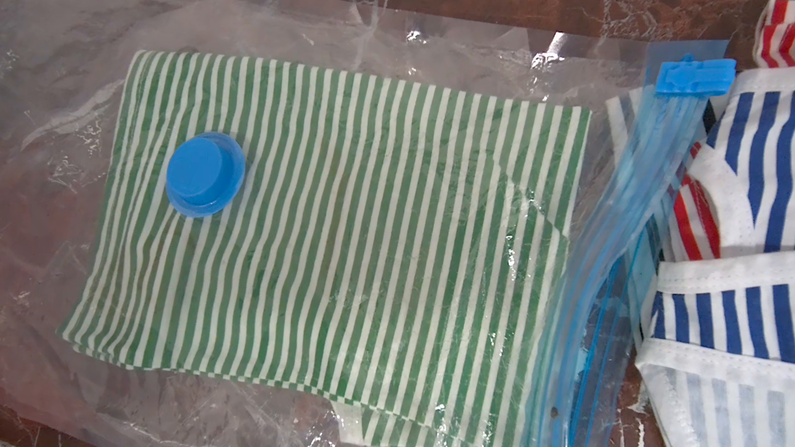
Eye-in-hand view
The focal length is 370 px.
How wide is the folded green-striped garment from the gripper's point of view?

0.189 metres

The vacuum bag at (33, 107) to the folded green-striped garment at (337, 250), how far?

0.252 metres

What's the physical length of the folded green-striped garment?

0.293 metres

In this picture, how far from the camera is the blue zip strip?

0.199 metres

